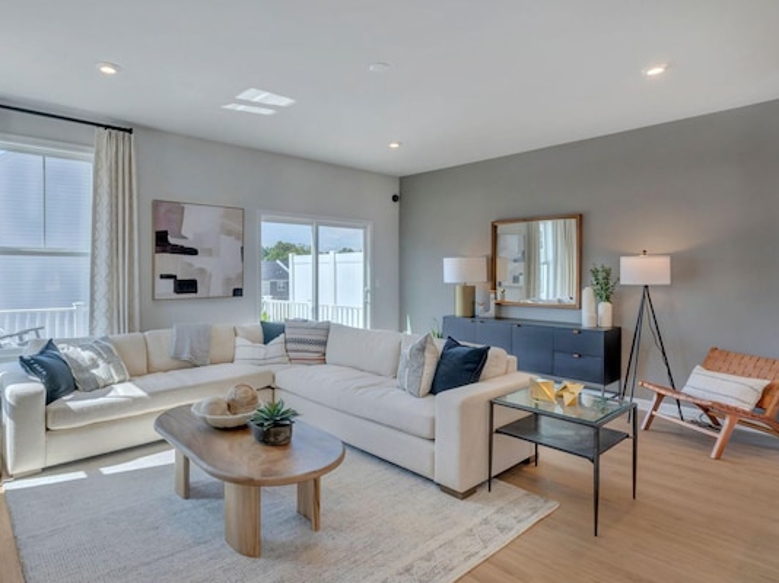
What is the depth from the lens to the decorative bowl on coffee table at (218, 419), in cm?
262.7
